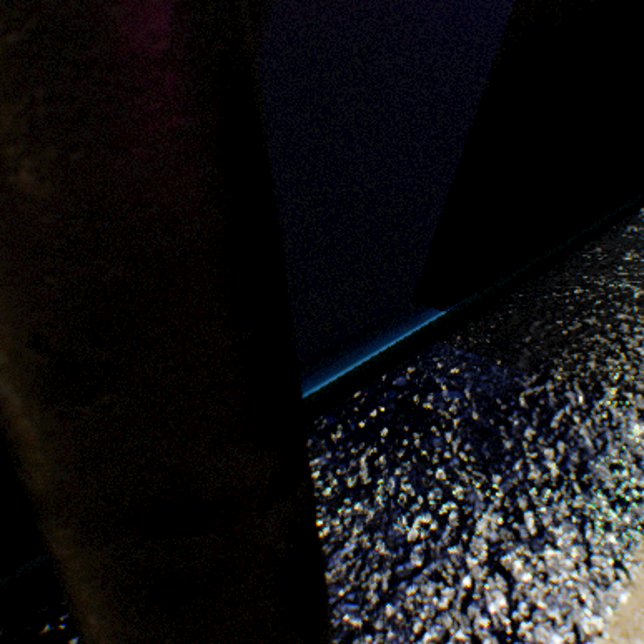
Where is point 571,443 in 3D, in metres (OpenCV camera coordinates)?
(0.50, 0.24, 1.03)

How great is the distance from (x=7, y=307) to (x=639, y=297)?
1709 millimetres

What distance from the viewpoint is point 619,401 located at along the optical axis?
1.12 meters

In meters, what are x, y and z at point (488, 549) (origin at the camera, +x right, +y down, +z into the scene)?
(0.27, 0.36, 0.85)

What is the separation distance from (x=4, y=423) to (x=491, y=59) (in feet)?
5.23

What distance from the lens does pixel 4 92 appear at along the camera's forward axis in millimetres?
255

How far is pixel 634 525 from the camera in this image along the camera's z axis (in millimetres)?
839

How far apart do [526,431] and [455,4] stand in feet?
3.67

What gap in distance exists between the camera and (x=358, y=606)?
2.63 feet

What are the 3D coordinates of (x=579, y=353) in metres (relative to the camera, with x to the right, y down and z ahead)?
(0.67, 0.08, 1.31)

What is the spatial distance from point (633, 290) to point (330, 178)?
1085 mm

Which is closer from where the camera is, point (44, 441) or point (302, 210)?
point (44, 441)

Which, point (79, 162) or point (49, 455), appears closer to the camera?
point (79, 162)

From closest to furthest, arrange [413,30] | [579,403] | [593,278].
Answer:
[579,403], [413,30], [593,278]

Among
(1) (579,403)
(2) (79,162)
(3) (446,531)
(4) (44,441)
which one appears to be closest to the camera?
(2) (79,162)

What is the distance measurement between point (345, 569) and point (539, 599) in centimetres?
29

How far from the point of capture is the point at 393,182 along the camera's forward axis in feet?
4.46

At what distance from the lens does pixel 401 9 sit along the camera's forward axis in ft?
3.99

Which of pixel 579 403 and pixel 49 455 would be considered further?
pixel 579 403

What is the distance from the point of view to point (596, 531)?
0.84 metres

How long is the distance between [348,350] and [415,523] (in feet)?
1.64

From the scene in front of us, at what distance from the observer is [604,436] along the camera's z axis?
1.03 meters

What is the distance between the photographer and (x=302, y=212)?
1189mm
